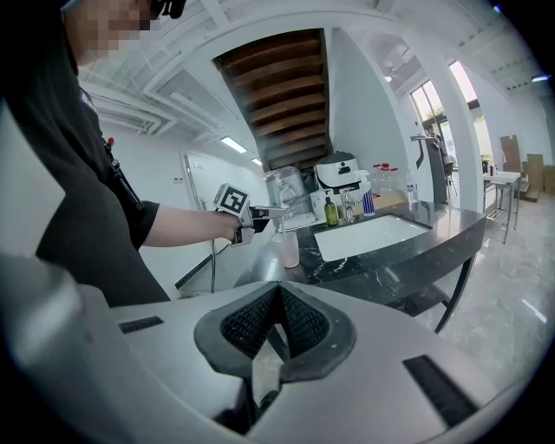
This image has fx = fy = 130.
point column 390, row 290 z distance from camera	22 cm.
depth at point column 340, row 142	179 cm.
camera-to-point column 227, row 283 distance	146 cm.
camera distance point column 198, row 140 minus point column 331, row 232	155 cm.
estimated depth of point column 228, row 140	254 cm.
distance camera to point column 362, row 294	24 cm.
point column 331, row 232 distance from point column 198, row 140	296 cm.
